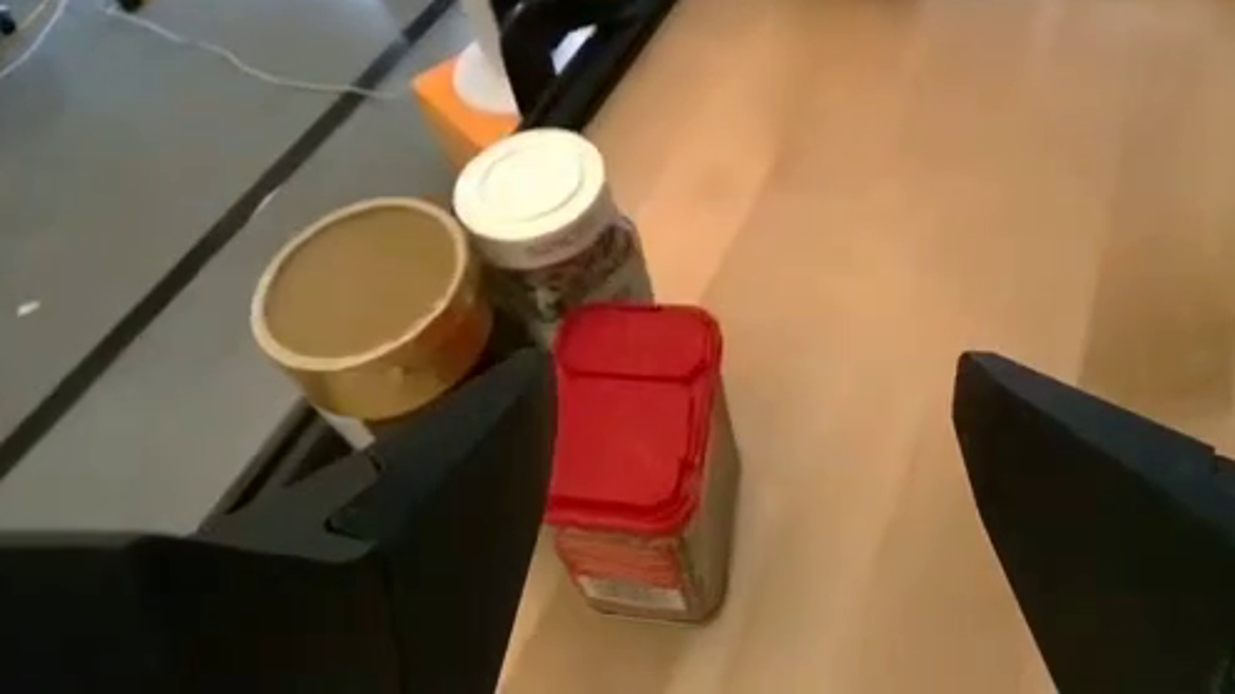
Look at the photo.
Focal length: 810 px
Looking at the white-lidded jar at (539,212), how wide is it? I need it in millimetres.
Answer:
Somewhere near 38 mm.
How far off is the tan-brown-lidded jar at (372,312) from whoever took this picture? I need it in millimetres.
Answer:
About 207 mm from the camera.
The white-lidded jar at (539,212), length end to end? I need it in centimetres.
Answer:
About 5.4 cm, I think.
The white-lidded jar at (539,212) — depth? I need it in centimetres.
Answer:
Somewhere near 22.1 cm.
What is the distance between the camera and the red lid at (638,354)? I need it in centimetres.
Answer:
Estimated at 21.8 cm.
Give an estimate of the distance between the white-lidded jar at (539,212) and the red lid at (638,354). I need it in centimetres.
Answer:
Best guess: 4.7 cm.
